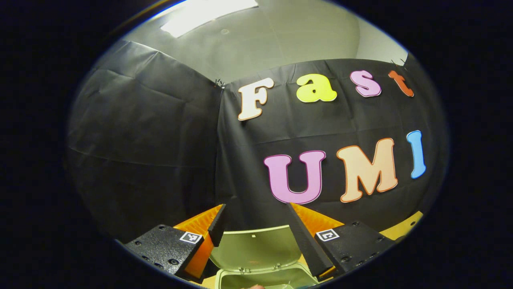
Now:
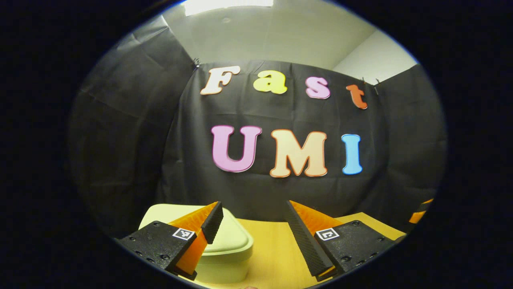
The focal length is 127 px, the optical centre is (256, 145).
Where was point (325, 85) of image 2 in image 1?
[371, 78]
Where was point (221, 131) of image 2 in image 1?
[277, 162]
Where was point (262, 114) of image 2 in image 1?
[319, 132]
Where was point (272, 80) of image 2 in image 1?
[316, 85]
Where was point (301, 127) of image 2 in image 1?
[367, 137]
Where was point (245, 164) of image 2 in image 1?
[311, 195]
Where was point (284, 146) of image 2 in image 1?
[353, 166]
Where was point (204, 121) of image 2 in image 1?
[254, 153]
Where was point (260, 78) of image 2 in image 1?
[302, 86]
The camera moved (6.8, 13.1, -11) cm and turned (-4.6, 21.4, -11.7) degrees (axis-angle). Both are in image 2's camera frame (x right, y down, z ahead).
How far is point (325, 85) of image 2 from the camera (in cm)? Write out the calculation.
Same point in image 1: (371, 78)
Lens distortion: too large to triangulate
Depth: about 73.6 cm
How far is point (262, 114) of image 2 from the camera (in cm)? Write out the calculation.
Same point in image 1: (319, 132)
Lens distortion: too large to triangulate
Depth: about 73.3 cm
